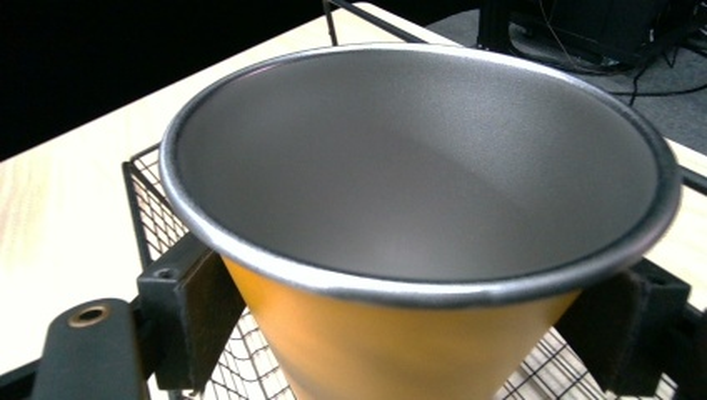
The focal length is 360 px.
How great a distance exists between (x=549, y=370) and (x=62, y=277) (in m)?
0.33

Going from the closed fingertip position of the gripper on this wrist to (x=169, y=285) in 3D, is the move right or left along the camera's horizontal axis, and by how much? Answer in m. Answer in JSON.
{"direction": "left", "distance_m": 0.040}

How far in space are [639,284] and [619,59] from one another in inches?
59.71

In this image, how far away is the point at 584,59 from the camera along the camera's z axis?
4.251 ft

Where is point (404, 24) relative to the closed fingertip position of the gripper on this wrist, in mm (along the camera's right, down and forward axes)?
(51, -211, 308)

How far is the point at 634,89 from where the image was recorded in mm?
1154

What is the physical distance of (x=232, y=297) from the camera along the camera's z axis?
82 mm

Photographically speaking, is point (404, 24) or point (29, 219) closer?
point (29, 219)

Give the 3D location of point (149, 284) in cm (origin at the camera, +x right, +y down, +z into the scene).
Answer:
(-3.5, 1.5, 6.2)

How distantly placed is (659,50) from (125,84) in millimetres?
1550

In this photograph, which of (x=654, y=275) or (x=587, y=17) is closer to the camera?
(x=654, y=275)

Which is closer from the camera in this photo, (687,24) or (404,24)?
(404,24)

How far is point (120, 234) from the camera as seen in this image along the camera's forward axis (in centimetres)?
28.8

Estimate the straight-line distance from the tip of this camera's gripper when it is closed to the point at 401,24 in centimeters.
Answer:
37.7

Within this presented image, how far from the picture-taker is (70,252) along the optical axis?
0.29m

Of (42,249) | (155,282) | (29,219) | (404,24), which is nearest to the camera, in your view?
(155,282)

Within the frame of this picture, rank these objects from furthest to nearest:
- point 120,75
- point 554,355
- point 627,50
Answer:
point 627,50 → point 120,75 → point 554,355

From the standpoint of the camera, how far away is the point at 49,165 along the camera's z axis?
0.38 meters

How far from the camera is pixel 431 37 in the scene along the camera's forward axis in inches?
15.27

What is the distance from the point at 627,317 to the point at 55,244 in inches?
14.74

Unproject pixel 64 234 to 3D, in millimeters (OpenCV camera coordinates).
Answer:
(-242, 29, 302)

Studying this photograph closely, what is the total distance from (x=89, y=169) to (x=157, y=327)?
0.38 metres

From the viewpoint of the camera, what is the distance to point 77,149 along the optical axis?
1.269ft

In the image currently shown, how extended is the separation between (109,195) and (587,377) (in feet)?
1.23

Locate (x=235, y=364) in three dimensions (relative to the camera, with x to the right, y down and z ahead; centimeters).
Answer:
(-6.5, 9.2, 20.2)

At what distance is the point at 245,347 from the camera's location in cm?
20.6

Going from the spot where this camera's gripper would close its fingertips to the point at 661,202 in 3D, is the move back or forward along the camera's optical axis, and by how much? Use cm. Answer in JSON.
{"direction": "back", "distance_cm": 6.3}
